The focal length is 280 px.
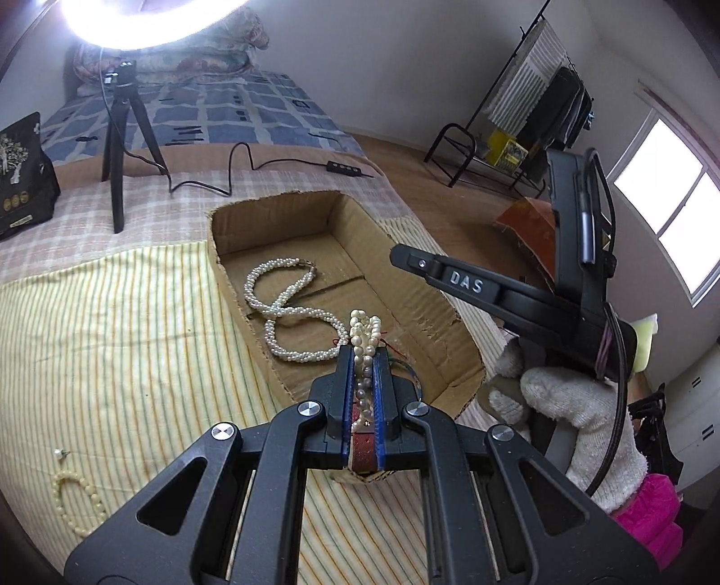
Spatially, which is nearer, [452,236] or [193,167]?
[193,167]

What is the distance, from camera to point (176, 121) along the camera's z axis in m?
0.451

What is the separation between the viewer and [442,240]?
3.835 feet

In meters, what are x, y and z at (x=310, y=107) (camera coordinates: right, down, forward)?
(-0.174, -0.607, 0.801)

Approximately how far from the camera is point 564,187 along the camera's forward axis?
102 millimetres

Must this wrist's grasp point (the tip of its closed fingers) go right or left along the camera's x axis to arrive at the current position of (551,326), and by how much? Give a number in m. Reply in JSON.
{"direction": "right", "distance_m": 0.082}

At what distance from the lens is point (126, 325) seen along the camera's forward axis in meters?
0.178

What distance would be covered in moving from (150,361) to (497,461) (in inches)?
9.48

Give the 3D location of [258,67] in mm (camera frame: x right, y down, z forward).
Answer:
(-527, -1117, 1029)

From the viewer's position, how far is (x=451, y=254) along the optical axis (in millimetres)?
1124

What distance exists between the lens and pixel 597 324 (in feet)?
0.280

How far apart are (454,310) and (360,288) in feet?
0.354

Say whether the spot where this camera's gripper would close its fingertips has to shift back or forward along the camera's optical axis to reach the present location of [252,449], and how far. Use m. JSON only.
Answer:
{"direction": "back", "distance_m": 0.069}

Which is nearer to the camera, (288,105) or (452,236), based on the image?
(288,105)

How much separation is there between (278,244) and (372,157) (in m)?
1.373

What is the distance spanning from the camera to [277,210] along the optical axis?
278 mm

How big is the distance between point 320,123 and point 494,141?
5.353 feet

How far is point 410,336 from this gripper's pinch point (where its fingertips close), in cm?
17.3

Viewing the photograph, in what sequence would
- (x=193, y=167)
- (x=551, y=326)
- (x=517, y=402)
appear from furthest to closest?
(x=193, y=167) > (x=517, y=402) > (x=551, y=326)

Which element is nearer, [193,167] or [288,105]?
[193,167]

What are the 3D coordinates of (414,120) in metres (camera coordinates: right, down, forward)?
(0.384, -1.185, 1.732)

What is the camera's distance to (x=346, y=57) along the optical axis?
3.840ft

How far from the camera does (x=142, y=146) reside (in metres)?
0.353

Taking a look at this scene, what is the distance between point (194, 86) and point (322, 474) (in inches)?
42.24

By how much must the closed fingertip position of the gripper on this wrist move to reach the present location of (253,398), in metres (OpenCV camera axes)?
(-0.086, 0.057, 0.066)

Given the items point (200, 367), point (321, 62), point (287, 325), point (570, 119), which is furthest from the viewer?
point (570, 119)

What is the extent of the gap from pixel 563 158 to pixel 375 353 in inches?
5.34
